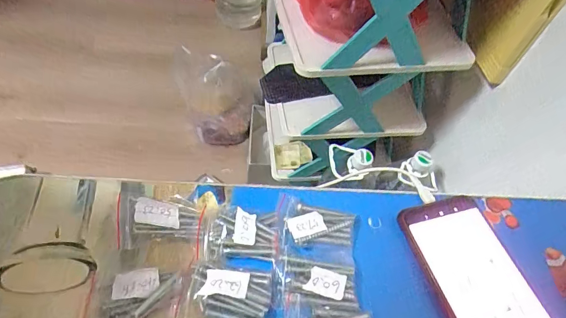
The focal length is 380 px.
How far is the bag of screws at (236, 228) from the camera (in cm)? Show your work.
Opposite edges: (204, 233), (278, 233)
Actual size ≈ 5.8 cm
Size in the image = 278 - 204 = 74 px
Distance = focal length × actual size / size in the image = 380 × 5.8 / 74 = 29.8 cm
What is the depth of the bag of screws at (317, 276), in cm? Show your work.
Opposite edges: (276, 271), (355, 282)
Actual size ≈ 6.0 cm
Size in the image = √((355 - 276)² + (282 - 271)²) = 80 px
Distance = focal length × actual size / size in the image = 380 × 6.0 / 80 = 28.5 cm
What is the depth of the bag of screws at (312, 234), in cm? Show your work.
Opposite edges: (278, 229), (354, 229)
Actual size ≈ 6.1 cm
Size in the image = 354 - 278 = 76 px
Distance = focal length × actual size / size in the image = 380 × 6.1 / 76 = 30.5 cm
